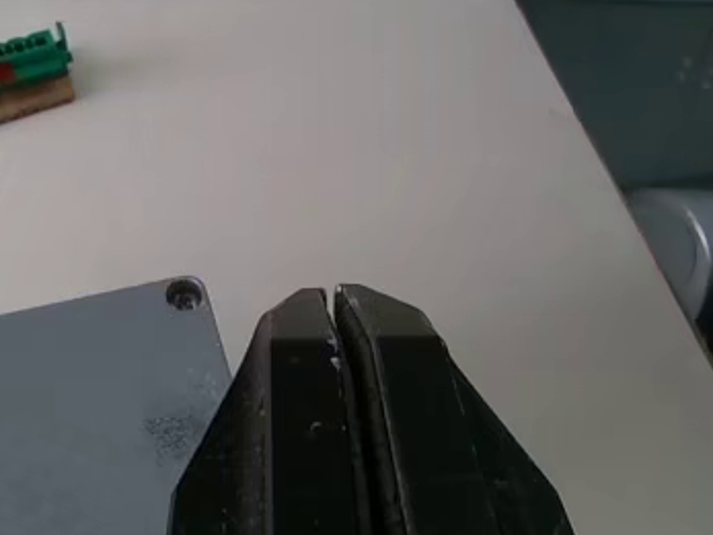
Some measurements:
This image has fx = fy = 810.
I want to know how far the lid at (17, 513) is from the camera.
I'd say 0.139 metres.
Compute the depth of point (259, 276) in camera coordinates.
Approximately 0.237 metres.
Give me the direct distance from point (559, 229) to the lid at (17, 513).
They're about 0.183 metres apart.
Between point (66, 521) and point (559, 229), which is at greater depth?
It would be point (559, 229).
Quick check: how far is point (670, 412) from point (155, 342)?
Around 0.147 metres.
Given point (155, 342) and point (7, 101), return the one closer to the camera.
Point (155, 342).
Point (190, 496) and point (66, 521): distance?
Roughly 0.089 metres.
